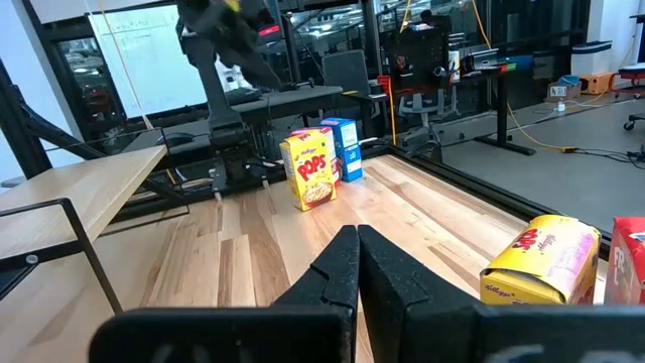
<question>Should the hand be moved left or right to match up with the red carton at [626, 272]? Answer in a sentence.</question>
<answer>The red carton at [626, 272] is positioned to the gripper's right.</answer>
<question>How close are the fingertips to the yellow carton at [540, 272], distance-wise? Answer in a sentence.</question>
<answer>The Euclidean distance from the gripper fingertips to the yellow carton at [540, 272] is 11.7 cm.</answer>
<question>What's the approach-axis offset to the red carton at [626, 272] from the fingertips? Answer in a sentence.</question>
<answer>Ignoring sideways offset, the red carton at [626, 272] is ahead of the fingertips along the approach axis by 6.3 cm.</answer>
